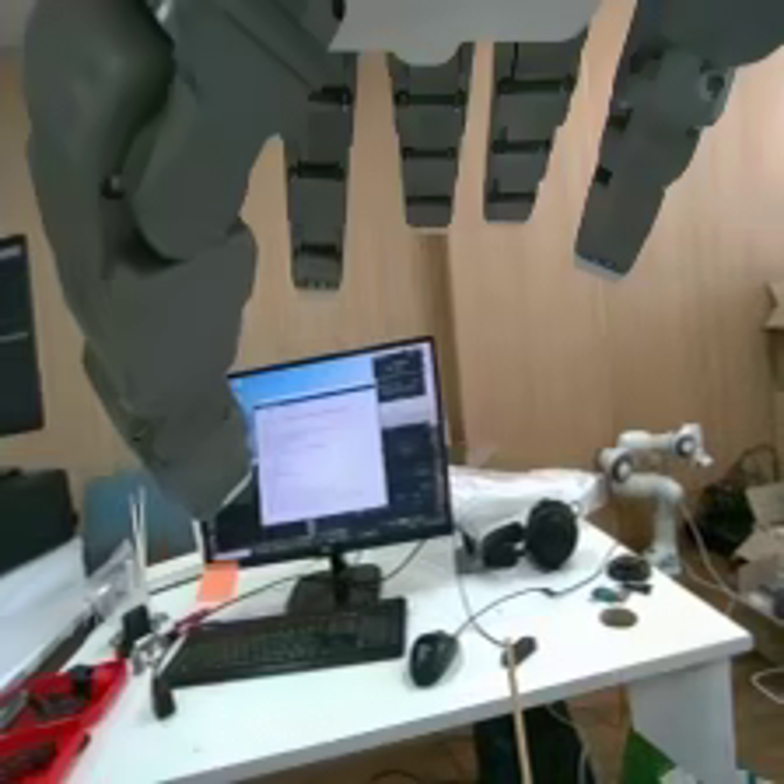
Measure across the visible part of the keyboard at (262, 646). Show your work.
Real span ≈ 41.9 cm
Edges: (173, 659), (402, 628)
Span in the image = sqrt((402 - 173)^2 + (659 - 628)^2) = 231 px
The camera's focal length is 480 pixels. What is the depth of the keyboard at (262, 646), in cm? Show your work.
Distance = focal length * real span / span in the image = 480 * 41.9 / 231 = 87.1 cm
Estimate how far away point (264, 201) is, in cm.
254.4
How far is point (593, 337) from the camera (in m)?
2.54
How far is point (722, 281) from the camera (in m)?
2.78
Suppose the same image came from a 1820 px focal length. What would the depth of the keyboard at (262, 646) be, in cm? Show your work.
Distance = focal length * real span / span in the image = 1820 * 41.9 / 231 = 330.1 cm
